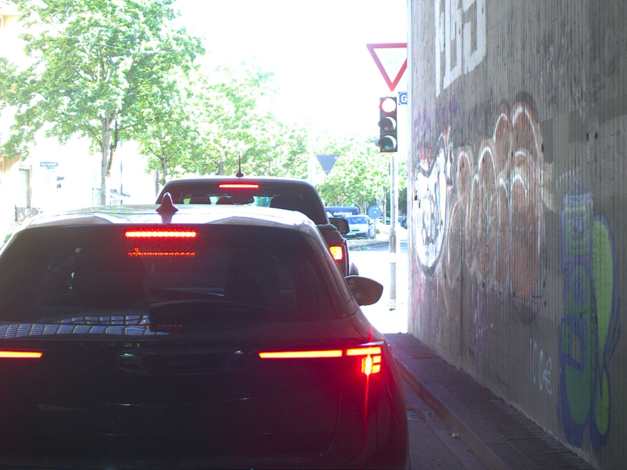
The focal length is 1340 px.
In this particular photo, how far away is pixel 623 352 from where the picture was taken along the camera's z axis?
6.92 meters

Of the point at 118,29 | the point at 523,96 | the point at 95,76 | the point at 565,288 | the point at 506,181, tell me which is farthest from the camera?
the point at 95,76

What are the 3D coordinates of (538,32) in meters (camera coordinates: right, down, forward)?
(1.52, -1.36, 9.08)

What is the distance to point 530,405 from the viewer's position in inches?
371

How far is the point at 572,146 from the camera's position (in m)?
8.13

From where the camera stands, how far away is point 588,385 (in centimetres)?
785

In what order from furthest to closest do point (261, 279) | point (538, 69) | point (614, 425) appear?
point (538, 69) > point (614, 425) > point (261, 279)

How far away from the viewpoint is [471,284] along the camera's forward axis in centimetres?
1200

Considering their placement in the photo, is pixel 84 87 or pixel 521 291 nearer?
pixel 521 291

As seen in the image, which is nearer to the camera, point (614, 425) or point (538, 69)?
point (614, 425)

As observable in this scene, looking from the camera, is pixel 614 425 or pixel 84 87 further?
pixel 84 87

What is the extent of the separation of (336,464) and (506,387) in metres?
6.16

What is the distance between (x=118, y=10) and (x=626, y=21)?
50027 millimetres

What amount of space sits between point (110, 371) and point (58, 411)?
0.74 feet

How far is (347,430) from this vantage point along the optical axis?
4375mm

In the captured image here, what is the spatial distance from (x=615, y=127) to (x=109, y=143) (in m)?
62.1

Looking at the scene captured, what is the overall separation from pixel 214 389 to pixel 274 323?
29cm

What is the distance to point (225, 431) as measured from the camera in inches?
169

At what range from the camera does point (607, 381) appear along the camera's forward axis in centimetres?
726

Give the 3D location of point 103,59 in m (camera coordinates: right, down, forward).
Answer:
(-8.86, -7.36, 56.46)

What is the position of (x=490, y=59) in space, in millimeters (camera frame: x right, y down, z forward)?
(1448, -1428, 11003)

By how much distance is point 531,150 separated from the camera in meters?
9.41

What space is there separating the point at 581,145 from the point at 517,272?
2.21 metres
